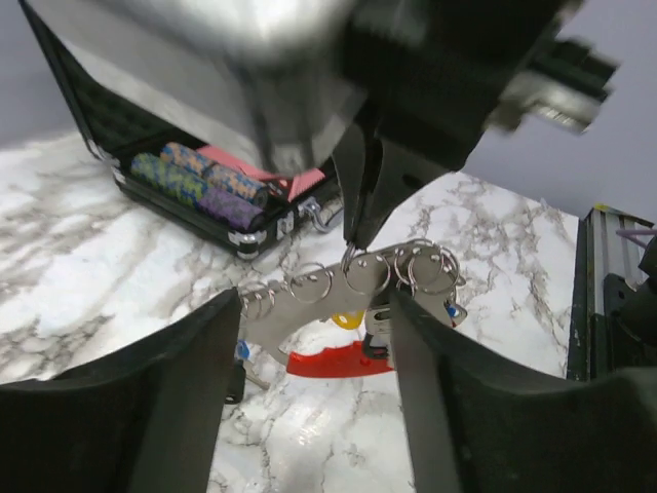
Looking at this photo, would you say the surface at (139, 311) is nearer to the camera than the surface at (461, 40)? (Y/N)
N
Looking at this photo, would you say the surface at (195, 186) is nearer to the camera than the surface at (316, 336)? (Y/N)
N
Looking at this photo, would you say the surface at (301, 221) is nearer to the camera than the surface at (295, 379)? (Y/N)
N
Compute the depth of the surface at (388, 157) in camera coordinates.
roughly 12.2 cm
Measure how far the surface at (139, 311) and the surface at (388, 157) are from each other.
roughly 31.2 cm
